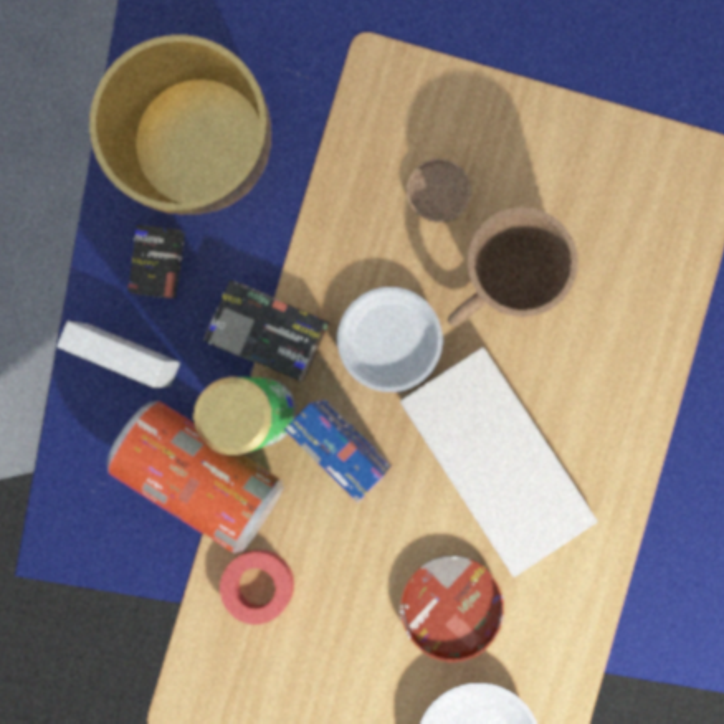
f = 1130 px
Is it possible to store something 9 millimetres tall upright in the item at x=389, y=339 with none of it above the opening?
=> yep
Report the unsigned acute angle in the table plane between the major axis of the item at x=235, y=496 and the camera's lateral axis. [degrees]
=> 32 degrees
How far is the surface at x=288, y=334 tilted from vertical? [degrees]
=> 90 degrees
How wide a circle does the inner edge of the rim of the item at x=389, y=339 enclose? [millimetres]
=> 77 millimetres
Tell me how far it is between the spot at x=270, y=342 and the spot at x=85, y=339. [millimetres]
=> 140 millimetres
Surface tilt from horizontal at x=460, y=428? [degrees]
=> 0 degrees
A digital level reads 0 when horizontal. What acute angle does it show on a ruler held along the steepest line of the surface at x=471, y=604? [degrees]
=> 0 degrees
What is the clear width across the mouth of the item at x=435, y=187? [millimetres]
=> 48 millimetres
